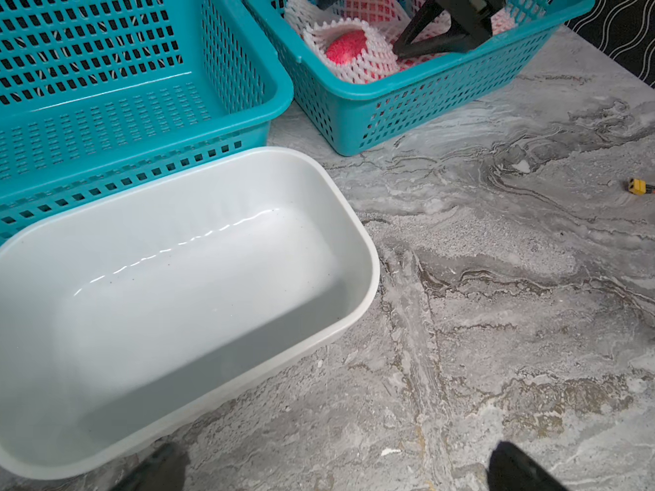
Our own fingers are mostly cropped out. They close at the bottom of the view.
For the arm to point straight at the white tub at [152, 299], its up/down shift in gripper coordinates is 5 cm down.
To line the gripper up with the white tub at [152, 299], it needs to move 16 cm left.
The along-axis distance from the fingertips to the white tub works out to 17 cm.
